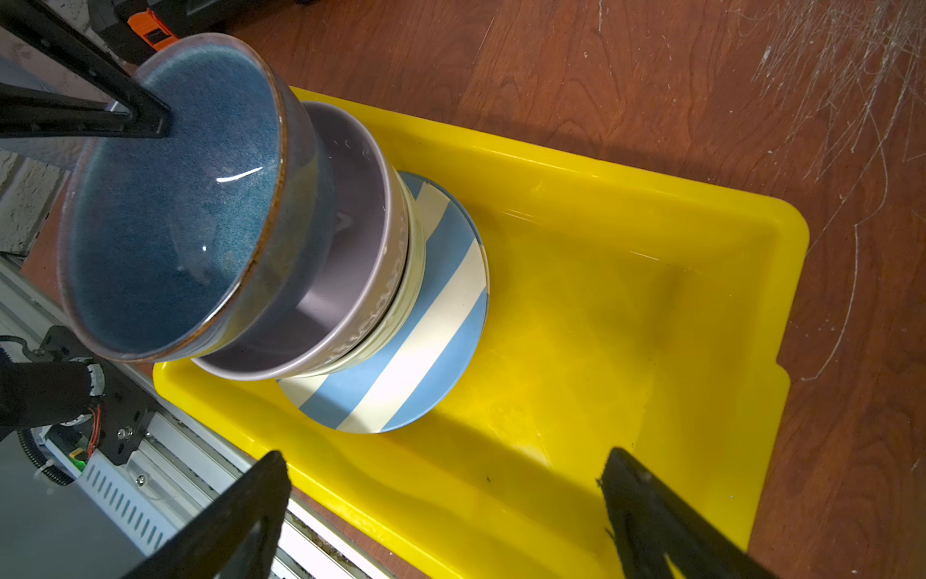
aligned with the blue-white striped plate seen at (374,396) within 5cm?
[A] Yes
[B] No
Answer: [B] No
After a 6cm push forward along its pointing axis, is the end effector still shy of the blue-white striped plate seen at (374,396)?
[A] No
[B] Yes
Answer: [B] Yes
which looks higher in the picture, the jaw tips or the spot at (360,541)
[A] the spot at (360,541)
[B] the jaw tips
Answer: [B] the jaw tips
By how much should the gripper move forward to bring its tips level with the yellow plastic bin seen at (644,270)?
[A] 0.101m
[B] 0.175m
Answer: [B] 0.175m
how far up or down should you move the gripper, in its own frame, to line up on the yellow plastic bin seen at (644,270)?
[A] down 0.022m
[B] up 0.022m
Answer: [A] down 0.022m
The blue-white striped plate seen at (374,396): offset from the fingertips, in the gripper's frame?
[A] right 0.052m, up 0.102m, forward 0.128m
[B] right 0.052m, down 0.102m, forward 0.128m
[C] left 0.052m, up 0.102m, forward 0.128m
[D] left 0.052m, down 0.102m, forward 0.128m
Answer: [D] left 0.052m, down 0.102m, forward 0.128m
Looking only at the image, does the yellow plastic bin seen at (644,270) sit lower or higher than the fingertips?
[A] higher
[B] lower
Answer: [A] higher
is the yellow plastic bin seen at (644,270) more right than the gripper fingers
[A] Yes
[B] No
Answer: [A] Yes
